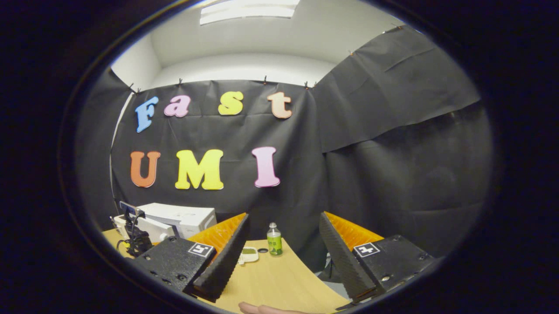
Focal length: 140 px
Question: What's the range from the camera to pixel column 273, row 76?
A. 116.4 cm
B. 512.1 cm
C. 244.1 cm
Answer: A

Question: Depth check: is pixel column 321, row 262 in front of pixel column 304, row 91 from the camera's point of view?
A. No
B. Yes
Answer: B

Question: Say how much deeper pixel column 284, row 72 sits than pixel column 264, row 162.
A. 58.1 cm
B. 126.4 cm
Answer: A

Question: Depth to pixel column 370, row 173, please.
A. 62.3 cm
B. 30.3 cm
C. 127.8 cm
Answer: A

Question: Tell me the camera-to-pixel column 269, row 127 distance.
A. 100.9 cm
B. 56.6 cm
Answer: A

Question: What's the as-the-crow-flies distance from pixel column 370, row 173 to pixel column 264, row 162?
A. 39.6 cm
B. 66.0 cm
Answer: B

